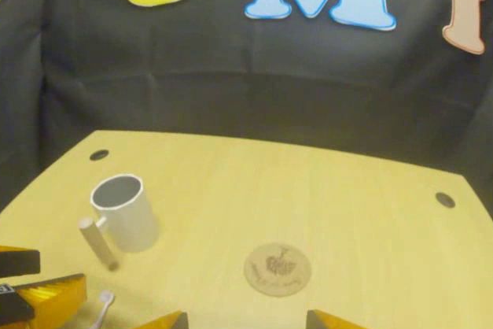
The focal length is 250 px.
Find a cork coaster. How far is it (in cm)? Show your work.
Position in the image: (275, 268)
Edge pixels: (244, 269), (310, 269)
Span in pixels = 310 - 244 = 66 px
Real span ≈ 9.2 cm
Depth = focal length · real span / span in pixels = 250 · 9.2 / 66 = 34.8 cm
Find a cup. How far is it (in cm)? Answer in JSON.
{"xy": [118, 197], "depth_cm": 33.2}
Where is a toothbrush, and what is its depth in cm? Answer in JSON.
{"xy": [108, 294], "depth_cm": 28.2}
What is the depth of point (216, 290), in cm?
31.0
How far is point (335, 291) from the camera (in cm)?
31.1
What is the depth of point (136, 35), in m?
0.539
